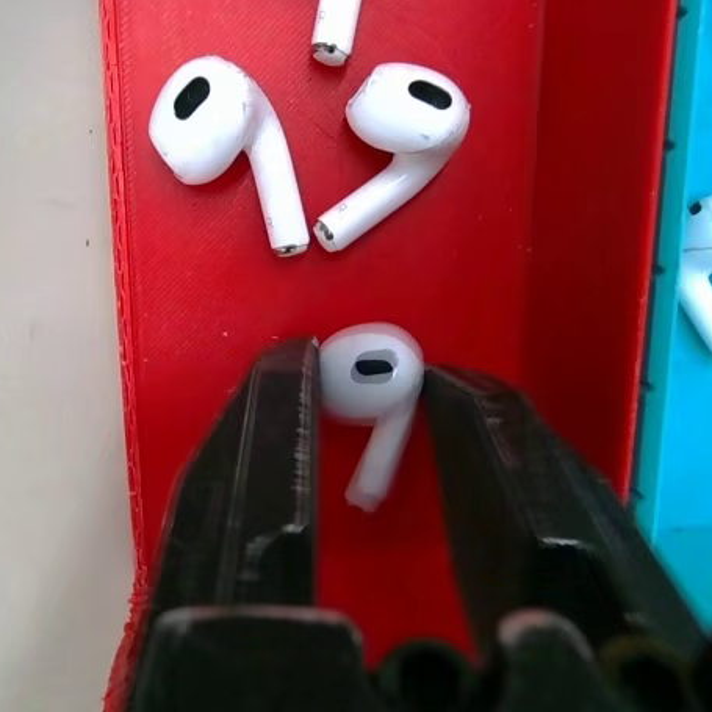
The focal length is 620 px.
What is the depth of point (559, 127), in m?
0.109
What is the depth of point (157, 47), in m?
0.102
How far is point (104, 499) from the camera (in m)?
0.118
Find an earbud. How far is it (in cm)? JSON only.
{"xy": [213, 113], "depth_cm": 9.5}
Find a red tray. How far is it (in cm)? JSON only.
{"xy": [515, 265], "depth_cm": 11.8}
